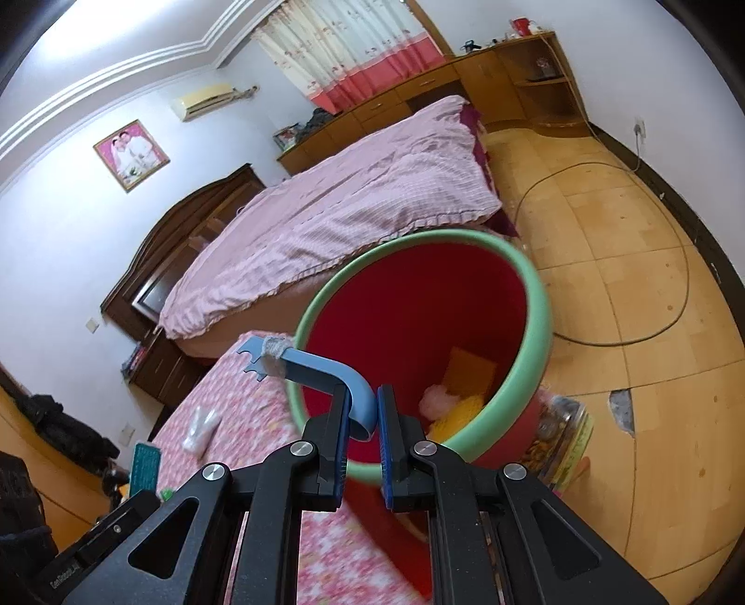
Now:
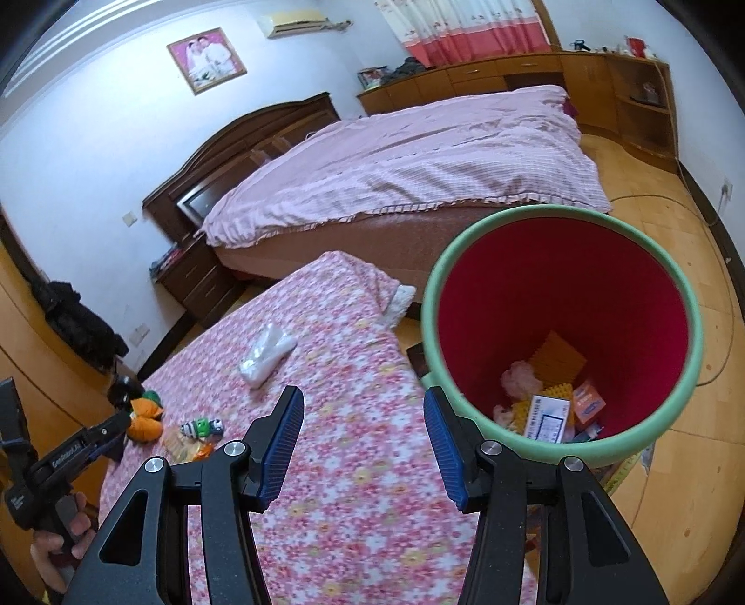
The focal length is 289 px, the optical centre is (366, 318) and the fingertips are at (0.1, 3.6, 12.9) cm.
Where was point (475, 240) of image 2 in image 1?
[339, 287]
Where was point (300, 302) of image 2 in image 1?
[223, 383]
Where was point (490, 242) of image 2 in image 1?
[358, 285]
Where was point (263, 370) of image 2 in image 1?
[199, 444]
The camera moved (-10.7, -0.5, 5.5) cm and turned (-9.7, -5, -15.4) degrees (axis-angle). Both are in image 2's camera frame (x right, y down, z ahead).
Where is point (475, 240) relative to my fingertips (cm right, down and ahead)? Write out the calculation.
Same point in image 1: (339, 287)
Lens distortion: too large to triangulate
Estimated depth: about 25.7 cm
Right of the camera: about 10.5 cm
Down from the camera: about -7.5 cm
From the fingertips = (right, down, depth) - fingertips = (10.5, -7.5, 25.7) - (0.1, 3.6, 12.9) = (10.4, -11.1, 12.8) cm
Between the fingers? no
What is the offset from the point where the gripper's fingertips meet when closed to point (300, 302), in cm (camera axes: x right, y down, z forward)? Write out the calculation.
Same point in image 1: (223, 383)
Lens distortion: too large to triangulate
Estimated depth: about 36.3 cm
Right of the camera: about -8.5 cm
Down from the camera: about -2.0 cm
From the fingertips = (right, down, depth) - fingertips = (-8.5, -2.0, 36.3) - (0.1, 3.6, 12.9) = (-8.6, -5.6, 23.4) cm
Between the fingers? no
